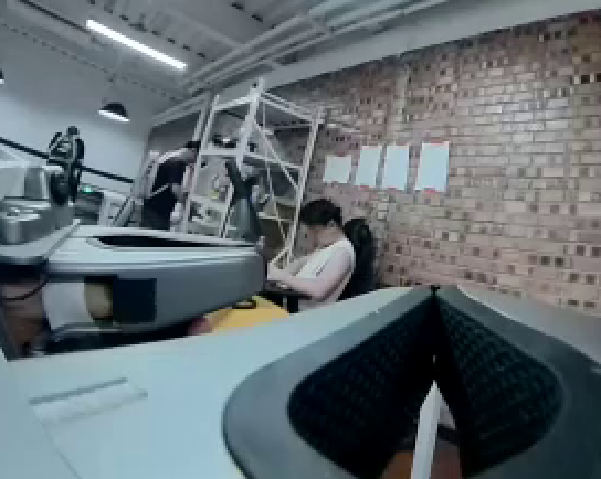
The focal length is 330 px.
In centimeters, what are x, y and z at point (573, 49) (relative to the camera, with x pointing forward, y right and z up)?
(107.2, 130.5, 88.4)

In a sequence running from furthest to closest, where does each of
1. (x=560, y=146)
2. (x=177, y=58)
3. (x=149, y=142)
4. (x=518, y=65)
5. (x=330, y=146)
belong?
(x=149, y=142)
(x=177, y=58)
(x=330, y=146)
(x=518, y=65)
(x=560, y=146)

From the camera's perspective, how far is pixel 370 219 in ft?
7.25

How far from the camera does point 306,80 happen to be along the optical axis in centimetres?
315.6

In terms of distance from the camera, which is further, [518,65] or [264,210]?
[264,210]

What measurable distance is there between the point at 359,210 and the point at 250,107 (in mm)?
1114

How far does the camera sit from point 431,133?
1.83m

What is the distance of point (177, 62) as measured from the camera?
378.9 cm

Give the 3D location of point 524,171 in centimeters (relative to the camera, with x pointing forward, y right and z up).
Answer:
(133.8, 105.5, 27.9)

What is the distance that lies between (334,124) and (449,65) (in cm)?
112.4

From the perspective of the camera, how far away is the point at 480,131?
5.073 ft

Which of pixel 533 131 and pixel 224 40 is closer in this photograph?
pixel 533 131

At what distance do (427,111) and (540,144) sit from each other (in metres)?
0.80

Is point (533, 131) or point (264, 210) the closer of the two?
point (533, 131)

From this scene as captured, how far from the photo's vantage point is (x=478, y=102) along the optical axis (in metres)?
1.56

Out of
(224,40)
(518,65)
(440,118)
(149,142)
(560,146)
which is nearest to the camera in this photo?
(560,146)

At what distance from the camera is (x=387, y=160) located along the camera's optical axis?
2.11m

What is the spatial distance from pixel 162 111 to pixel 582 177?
6586 mm

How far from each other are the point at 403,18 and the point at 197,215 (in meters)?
2.71

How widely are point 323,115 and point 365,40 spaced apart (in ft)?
2.47

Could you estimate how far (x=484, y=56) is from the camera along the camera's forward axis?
4.990 ft

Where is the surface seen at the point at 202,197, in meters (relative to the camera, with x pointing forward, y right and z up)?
(3.269, -0.913, 0.355)

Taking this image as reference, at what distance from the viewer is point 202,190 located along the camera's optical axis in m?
3.29
